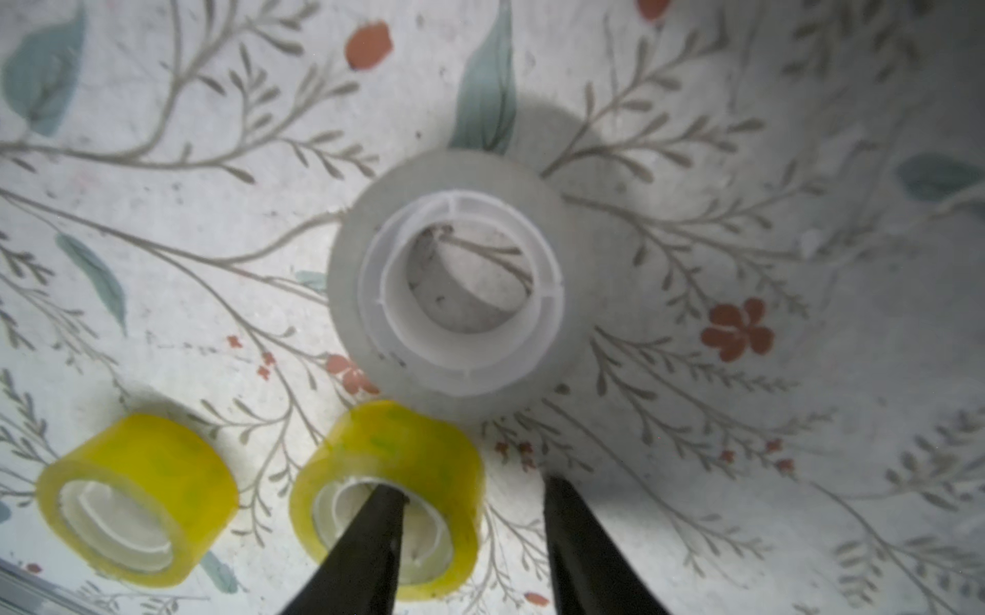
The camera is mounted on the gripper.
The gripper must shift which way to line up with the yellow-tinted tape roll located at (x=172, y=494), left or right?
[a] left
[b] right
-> [a] left
